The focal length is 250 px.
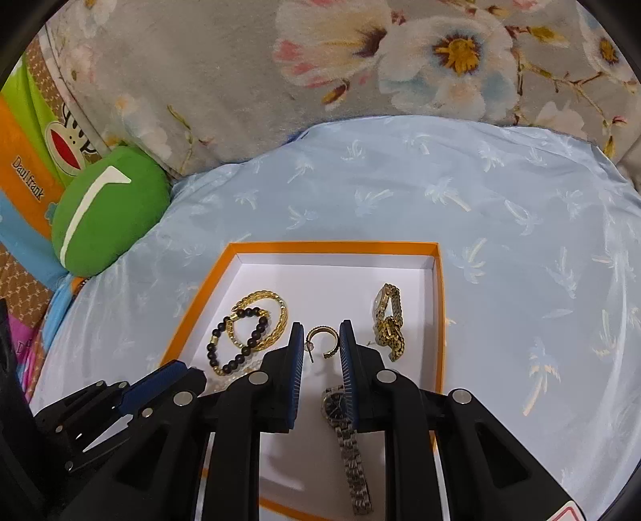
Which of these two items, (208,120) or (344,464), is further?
(208,120)

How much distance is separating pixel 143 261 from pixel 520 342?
1.652ft

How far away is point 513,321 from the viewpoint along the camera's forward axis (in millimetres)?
150

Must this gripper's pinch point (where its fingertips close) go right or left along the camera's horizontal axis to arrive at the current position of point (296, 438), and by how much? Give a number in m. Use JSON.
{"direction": "left", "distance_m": 0.019}

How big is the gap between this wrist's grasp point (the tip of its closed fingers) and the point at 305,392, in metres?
0.062

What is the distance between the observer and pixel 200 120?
0.355 m

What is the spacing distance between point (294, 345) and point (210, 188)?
1.261 feet

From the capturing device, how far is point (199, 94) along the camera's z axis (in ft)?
1.010

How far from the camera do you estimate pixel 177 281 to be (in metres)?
0.288

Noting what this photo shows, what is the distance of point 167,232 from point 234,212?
0.147m

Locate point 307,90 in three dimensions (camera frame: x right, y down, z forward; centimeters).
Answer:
(-2.3, -27.6, 31.0)

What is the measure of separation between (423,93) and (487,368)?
0.358m

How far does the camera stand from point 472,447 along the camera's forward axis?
4.4 cm

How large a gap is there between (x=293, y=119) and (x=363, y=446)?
441 mm

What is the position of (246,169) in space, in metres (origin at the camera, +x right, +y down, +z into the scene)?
(-0.129, -0.171, 0.387)

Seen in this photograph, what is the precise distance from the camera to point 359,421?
0.214 feet

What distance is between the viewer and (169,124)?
0.356 meters

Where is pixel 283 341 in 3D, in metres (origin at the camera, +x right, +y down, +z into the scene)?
(-0.032, 0.058, 0.194)

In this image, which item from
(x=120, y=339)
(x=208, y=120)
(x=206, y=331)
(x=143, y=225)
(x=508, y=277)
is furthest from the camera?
(x=143, y=225)

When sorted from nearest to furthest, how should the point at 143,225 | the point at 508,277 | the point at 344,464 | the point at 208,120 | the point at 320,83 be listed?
the point at 344,464 → the point at 508,277 → the point at 320,83 → the point at 208,120 → the point at 143,225

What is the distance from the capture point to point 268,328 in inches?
8.05

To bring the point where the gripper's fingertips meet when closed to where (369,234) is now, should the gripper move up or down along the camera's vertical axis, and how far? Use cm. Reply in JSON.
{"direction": "up", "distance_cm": 7.3}

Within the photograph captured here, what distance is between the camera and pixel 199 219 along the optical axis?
0.347m

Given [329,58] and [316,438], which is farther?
[329,58]

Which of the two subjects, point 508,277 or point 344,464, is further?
point 508,277

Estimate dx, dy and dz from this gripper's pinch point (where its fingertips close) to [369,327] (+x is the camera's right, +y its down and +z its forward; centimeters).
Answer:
(3.5, 0.8, 5.6)

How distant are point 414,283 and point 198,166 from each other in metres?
0.485
